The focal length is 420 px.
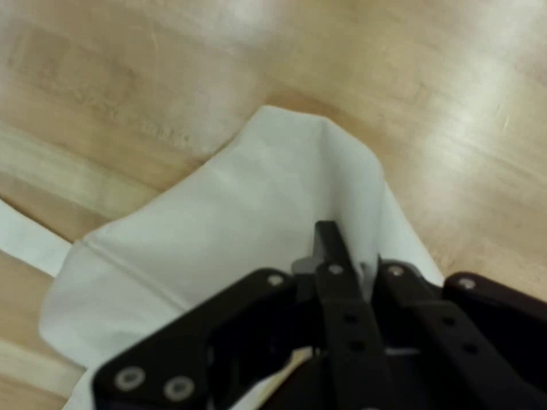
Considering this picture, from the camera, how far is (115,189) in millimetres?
229

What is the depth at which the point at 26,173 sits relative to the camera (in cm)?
22.7

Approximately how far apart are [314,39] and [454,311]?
14.8 centimetres

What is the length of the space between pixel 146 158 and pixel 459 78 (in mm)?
164

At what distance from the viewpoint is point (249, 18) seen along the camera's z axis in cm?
20.1

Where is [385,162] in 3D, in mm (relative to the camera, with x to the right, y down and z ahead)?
(59, -23, 224)

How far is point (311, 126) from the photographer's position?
192 mm

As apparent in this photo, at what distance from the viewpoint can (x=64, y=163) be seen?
0.23 meters

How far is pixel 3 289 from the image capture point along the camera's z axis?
251 mm

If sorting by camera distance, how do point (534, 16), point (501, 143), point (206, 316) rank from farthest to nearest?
point (501, 143) → point (534, 16) → point (206, 316)

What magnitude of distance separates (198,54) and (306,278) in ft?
0.43

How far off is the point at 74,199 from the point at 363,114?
162 mm

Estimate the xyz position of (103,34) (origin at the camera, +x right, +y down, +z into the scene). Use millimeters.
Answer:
(-83, -83, 204)

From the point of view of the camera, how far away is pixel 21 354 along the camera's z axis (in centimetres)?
26.7

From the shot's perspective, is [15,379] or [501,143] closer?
[501,143]

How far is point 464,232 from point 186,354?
19.4cm

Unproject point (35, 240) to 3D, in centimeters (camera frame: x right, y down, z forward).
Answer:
(-13.6, 2.0, 23.9)

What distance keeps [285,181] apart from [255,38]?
0.07 metres

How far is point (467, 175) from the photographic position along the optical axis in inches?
8.87

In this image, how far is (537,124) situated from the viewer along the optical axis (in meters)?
0.22

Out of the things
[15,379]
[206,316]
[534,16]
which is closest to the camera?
[206,316]

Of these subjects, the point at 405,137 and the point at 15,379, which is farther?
the point at 15,379
